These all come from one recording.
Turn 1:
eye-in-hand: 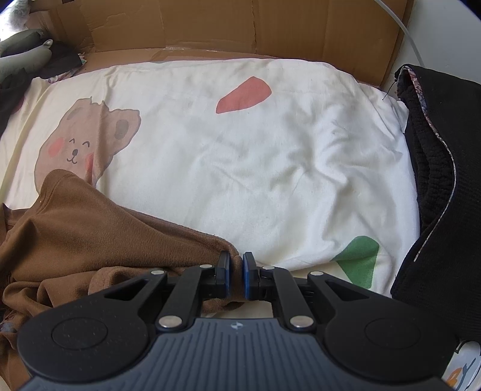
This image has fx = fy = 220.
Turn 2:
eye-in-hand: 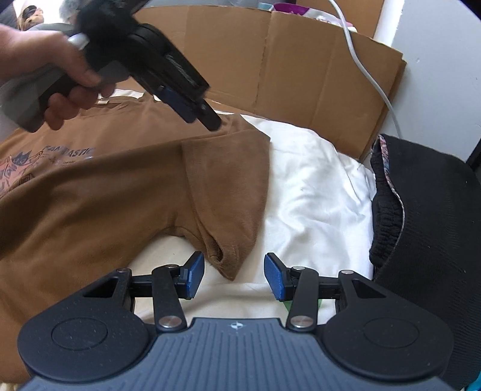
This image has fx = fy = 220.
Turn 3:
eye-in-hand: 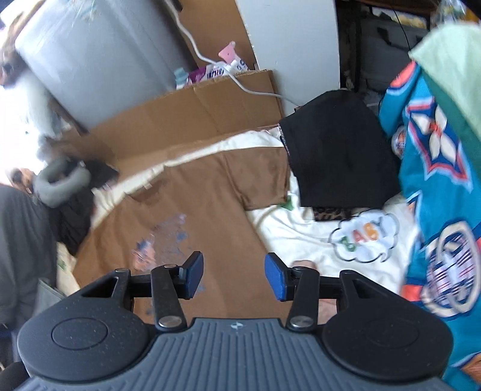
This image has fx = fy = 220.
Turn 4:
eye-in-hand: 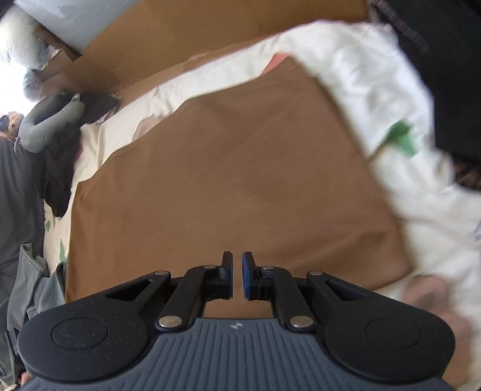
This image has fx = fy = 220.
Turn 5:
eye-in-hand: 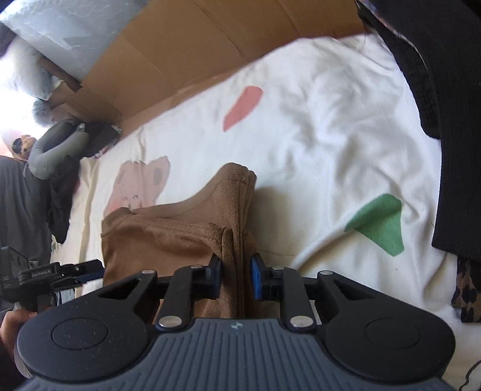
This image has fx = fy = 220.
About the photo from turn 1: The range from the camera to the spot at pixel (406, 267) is 5.7 inches.
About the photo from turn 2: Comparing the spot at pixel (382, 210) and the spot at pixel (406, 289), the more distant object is the spot at pixel (382, 210).
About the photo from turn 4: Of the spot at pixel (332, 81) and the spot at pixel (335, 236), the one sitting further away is the spot at pixel (332, 81).
